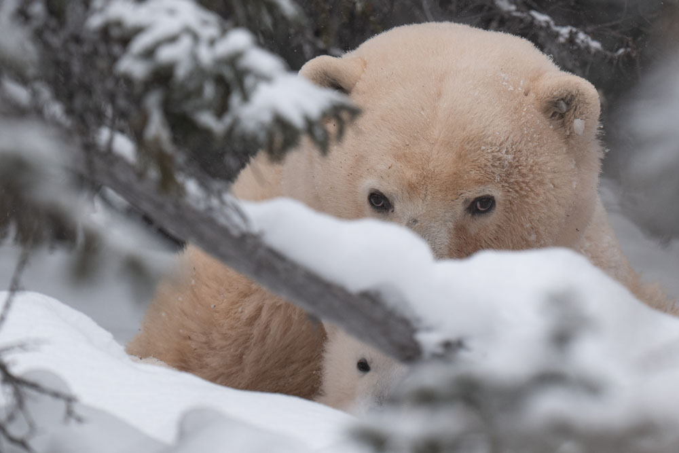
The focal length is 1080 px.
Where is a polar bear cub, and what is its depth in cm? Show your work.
Pixel: (356, 373)
Edges: (325, 346), (385, 399)
Apparent span = sqrt((385 - 325)**2 + (399 - 346)**2) = 80 px
Real span ~ 10.1 cm
Distance from the camera = focal length * real span / apparent span = 1080 * 10.1 / 80 = 136.3 cm
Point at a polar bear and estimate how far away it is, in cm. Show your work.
Pixel: (417, 174)
Edges: (132, 353), (584, 80)
Apparent span = sqrt((584 - 132)**2 + (353 - 80)**2) = 528 px
Real span ~ 66.1 cm
Distance from the camera = focal length * real span / apparent span = 1080 * 66.1 / 528 = 135.2 cm
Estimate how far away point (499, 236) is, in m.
1.321
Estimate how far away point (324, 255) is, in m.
0.871
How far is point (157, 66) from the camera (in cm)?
84.3
